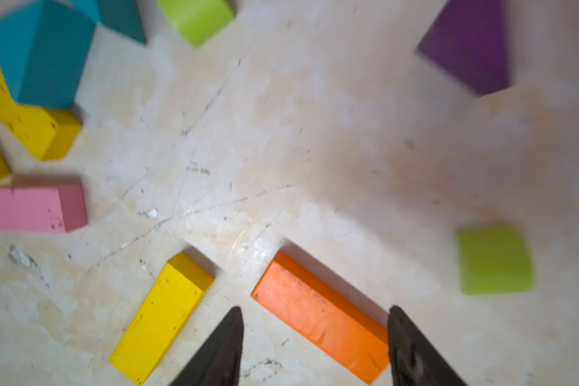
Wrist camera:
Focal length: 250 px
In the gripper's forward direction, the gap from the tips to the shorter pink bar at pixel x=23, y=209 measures 8 cm.
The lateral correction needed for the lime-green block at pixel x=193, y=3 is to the left.
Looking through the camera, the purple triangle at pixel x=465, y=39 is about 11 cm away.
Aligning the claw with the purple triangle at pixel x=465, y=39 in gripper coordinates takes 7 cm right and 9 cm up.
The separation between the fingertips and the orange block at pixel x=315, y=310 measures 6 cm.
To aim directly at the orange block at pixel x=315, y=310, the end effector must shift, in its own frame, down.
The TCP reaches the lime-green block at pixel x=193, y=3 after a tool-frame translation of 6 cm left, 11 cm up and 9 cm forward.
